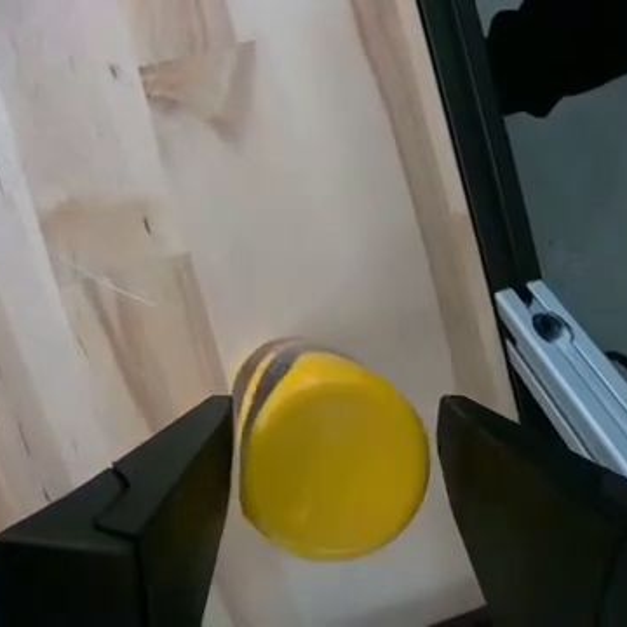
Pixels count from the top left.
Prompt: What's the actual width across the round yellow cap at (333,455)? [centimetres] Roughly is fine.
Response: 3

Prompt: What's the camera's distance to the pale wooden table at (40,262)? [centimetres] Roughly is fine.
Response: 18

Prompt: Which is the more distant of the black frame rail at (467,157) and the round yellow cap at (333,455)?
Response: black frame rail

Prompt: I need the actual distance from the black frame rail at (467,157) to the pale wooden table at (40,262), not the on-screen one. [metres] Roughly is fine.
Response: 0.15

